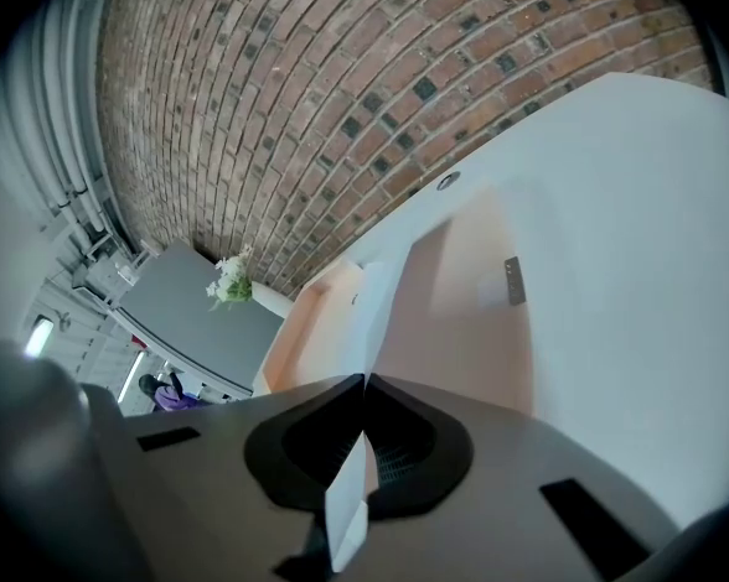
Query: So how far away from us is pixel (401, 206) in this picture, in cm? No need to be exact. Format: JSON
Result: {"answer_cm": 47}
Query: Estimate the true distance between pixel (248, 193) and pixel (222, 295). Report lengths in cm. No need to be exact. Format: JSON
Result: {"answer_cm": 37}
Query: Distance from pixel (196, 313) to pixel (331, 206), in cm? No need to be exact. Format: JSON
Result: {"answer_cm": 87}
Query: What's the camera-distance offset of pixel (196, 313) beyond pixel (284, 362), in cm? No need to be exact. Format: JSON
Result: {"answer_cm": 35}
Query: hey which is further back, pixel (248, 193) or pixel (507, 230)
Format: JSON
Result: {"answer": "pixel (248, 193)"}
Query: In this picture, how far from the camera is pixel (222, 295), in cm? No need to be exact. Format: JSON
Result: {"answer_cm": 50}
